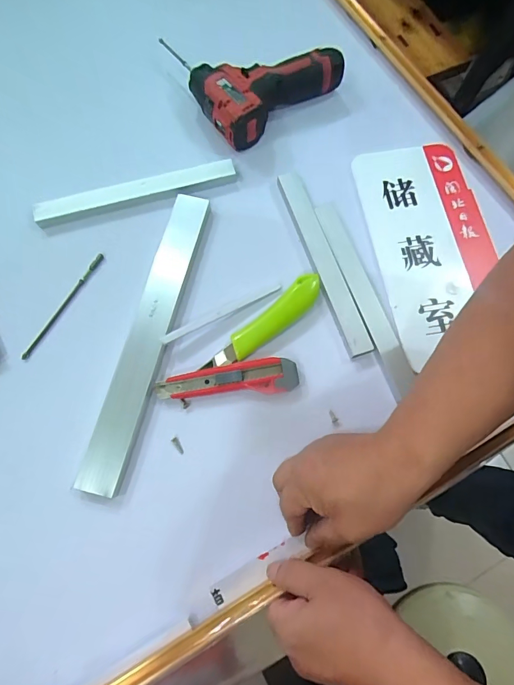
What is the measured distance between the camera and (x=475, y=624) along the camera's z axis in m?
1.017

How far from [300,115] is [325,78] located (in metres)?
0.053

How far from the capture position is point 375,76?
53.2 centimetres

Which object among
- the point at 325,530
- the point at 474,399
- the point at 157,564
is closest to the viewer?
the point at 474,399

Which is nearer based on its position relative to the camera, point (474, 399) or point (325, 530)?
point (474, 399)

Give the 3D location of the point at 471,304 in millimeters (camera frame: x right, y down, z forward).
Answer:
(174, -31, 301)

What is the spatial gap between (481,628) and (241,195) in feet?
4.200

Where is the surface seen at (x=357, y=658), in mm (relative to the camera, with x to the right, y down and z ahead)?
(69, 217, 255)

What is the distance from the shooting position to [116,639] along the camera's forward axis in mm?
344

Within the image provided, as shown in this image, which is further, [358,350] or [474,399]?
[358,350]

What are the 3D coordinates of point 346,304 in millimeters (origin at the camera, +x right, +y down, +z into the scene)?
(103, -43, 426)

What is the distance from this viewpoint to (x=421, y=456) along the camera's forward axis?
0.278 meters

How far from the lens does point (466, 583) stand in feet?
3.437

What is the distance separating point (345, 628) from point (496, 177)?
53.2 cm

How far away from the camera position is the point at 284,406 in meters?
0.403

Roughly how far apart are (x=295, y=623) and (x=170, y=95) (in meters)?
0.653

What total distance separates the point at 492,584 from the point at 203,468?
1132mm

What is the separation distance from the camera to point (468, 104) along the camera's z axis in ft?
3.900

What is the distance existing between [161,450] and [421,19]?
1424mm

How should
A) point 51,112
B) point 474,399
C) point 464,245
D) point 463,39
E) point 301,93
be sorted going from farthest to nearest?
1. point 463,39
2. point 51,112
3. point 301,93
4. point 464,245
5. point 474,399

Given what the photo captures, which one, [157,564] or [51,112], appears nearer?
[157,564]

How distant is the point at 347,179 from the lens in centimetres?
48.3

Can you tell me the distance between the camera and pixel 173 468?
0.386 m
